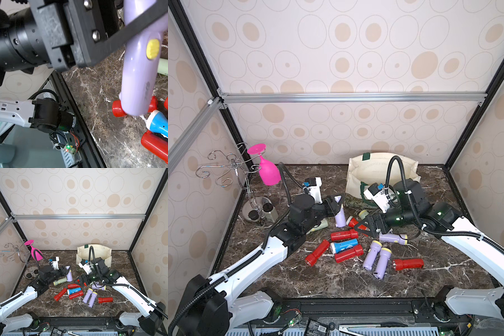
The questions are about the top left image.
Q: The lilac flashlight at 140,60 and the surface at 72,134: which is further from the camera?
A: the surface at 72,134
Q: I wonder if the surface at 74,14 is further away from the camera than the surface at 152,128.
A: no
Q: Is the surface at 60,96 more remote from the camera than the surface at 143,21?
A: yes
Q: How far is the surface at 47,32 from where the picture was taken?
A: 11.9 centimetres
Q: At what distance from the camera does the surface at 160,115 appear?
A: 28.7 centimetres
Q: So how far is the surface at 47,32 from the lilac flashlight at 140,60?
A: 8.1 centimetres
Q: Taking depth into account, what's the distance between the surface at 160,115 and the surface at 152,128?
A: 3.4 centimetres
